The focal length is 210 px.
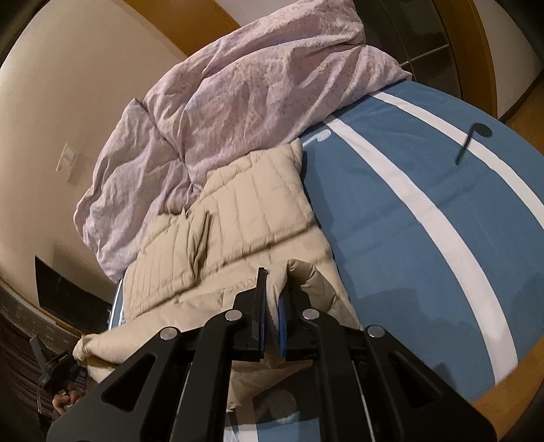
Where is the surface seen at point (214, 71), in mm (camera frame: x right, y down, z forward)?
(-127, -327, 365)

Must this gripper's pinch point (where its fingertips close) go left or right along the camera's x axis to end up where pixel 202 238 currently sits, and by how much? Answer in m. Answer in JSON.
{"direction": "left", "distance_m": 0.119}

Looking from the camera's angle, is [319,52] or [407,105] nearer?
[407,105]

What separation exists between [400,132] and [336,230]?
0.647ft

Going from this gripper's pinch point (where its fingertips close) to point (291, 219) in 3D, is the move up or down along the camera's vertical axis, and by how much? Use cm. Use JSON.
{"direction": "up", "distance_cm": 3.6}

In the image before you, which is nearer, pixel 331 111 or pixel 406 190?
pixel 406 190

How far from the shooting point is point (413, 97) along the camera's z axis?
286 millimetres

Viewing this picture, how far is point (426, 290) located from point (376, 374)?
0.149 m

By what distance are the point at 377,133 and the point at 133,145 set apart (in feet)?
1.951

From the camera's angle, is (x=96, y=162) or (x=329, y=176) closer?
(x=329, y=176)

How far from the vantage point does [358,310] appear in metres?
0.177

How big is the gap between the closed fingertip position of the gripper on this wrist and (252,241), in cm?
13.9

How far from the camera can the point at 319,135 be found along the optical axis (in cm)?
38.8

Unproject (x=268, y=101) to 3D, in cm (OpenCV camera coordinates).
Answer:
(-0.7, -24.2, 38.1)

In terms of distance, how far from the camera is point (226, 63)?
35.2 centimetres

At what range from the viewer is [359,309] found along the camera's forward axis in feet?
0.579

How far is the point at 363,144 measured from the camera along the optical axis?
0.985 feet

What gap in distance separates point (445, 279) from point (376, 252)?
0.270ft

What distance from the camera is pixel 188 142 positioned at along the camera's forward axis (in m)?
0.468

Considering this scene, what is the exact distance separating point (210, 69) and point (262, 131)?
0.630ft

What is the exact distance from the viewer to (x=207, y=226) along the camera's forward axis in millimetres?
361

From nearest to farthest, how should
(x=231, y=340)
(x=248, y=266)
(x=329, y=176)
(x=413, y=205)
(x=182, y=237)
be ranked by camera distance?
(x=231, y=340)
(x=413, y=205)
(x=248, y=266)
(x=329, y=176)
(x=182, y=237)

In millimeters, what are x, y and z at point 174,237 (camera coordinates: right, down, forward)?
(-188, 35, 372)

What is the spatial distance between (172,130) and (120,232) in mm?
411

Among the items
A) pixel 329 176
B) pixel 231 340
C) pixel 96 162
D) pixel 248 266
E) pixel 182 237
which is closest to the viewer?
pixel 231 340

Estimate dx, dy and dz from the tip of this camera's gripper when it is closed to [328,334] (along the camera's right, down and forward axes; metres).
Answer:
(0.019, 0.004, -0.065)

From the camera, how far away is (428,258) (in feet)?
0.521
